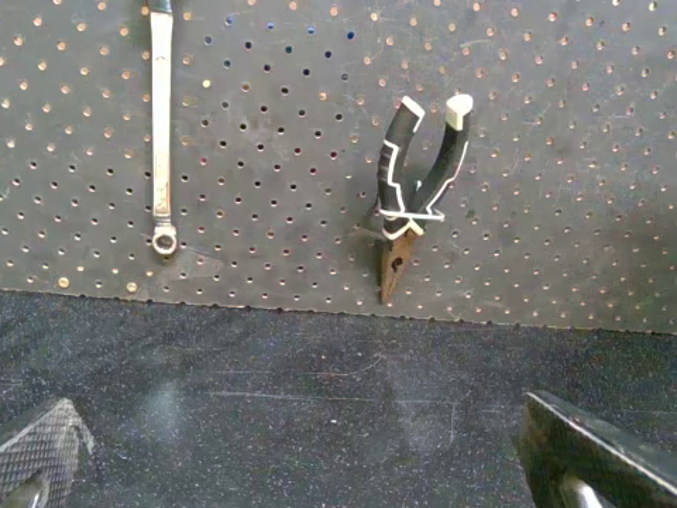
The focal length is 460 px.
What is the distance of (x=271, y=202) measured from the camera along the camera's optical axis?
1.093 feet

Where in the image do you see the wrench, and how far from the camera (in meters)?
(161, 127), 0.293 meters

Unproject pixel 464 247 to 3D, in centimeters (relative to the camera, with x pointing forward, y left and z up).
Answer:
(37.2, -9.8, 0.5)

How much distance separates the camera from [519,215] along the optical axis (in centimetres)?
36.6

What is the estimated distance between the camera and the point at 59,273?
1.085 feet

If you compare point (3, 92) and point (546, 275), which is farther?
point (546, 275)

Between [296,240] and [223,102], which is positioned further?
[296,240]

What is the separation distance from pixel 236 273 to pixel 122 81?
0.158 meters

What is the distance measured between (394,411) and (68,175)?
0.276 meters

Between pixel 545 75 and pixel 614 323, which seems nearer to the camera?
pixel 545 75

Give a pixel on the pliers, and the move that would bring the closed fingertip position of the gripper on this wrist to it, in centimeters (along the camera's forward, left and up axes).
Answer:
(409, 198), offset (24.7, -6.2, 7.7)

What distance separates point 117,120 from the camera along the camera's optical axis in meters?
0.292

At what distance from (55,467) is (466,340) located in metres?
0.347

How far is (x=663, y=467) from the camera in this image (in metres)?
0.074

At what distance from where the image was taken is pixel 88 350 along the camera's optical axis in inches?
11.66

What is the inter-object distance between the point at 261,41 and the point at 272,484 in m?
0.264

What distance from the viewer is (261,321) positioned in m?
0.360

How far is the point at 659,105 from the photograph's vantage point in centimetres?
34.3

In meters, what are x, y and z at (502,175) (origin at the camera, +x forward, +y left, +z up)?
(0.347, -0.118, 0.057)
